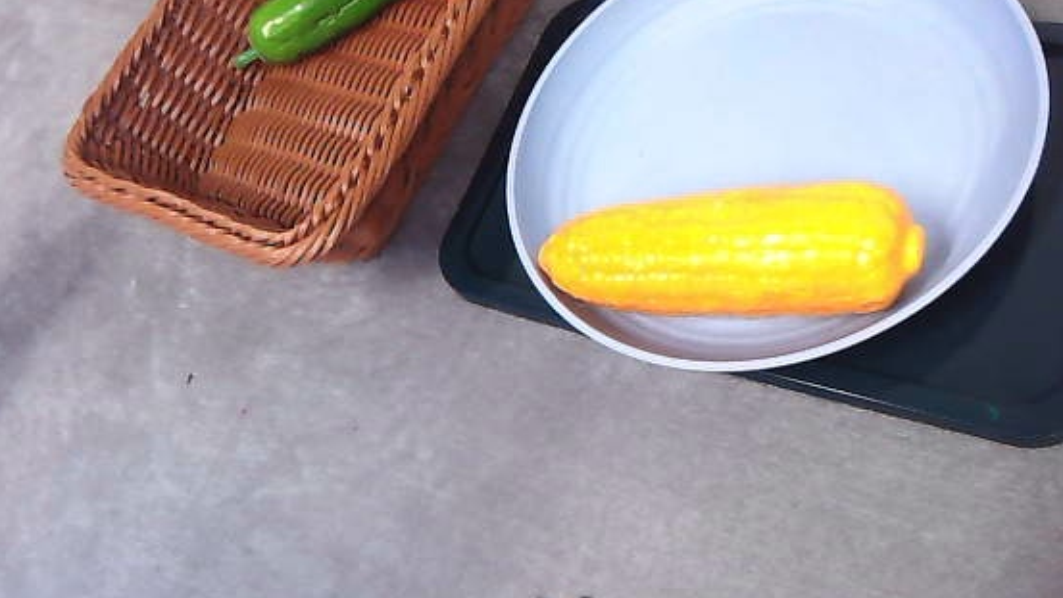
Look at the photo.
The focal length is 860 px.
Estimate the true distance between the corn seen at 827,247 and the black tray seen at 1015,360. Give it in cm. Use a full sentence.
The actual distance between the corn seen at 827,247 and the black tray seen at 1015,360 is close to 7.6 cm.
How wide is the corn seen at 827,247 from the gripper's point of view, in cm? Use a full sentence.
A gripper closing on the corn seen at 827,247 needs an opening of about 4.3 cm.
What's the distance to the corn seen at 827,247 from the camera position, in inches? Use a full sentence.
The corn seen at 827,247 has a depth from the camera of 11.1 in.
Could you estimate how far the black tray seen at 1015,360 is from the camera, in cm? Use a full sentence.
Looking through the camera, the black tray seen at 1015,360 is about 29.3 cm away.
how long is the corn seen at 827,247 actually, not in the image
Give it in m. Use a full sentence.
The physical length of the corn seen at 827,247 comes to roughly 0.135 m.
